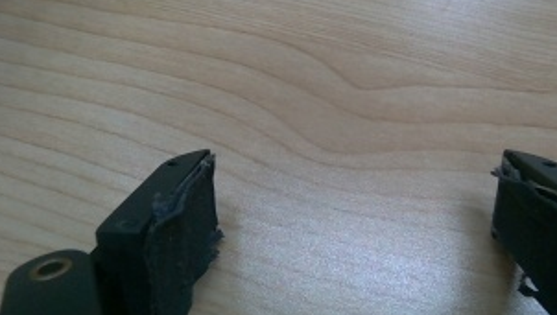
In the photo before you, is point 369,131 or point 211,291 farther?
point 369,131

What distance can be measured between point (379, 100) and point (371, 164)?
2.8 cm

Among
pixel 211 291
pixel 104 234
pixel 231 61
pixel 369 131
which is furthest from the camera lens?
pixel 231 61

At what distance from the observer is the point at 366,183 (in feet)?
0.438

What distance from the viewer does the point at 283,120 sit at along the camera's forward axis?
14.8 cm

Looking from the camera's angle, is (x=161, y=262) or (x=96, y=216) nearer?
(x=161, y=262)

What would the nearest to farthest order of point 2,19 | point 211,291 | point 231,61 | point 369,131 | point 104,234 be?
point 104,234, point 211,291, point 369,131, point 231,61, point 2,19

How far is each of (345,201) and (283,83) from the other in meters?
0.054

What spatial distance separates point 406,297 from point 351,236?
0.024m

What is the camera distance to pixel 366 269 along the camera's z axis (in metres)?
0.120

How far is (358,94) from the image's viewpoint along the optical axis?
0.493 feet

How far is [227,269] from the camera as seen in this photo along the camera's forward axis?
12.5 cm

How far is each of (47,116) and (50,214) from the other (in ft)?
0.132

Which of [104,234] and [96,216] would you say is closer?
[104,234]

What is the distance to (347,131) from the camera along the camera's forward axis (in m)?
0.143

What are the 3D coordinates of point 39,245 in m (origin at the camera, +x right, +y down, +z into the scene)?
(-0.074, 0.028, 0.134)

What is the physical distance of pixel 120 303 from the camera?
0.237 ft

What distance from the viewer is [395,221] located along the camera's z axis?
0.414 feet

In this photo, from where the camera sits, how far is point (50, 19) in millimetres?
182

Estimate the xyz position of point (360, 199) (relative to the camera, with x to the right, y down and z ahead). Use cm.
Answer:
(2.7, 1.4, 13.1)

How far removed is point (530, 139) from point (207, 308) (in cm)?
12.3

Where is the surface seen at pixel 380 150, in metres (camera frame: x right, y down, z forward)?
(0.036, -0.003, 0.139)

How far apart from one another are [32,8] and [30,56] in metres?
0.029
